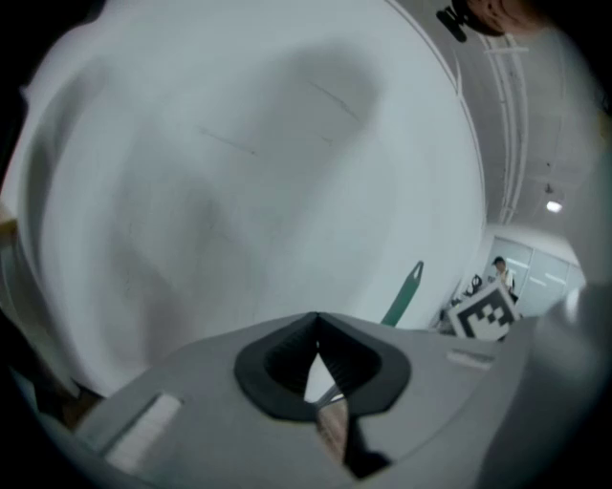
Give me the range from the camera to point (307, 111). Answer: ~7.6 inches
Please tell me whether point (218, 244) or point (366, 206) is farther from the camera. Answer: point (366, 206)
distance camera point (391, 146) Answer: ~11.2 inches
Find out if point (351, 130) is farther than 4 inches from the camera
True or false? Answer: true
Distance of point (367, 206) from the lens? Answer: ~11.8 inches
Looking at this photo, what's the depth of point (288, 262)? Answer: ~10.1 inches
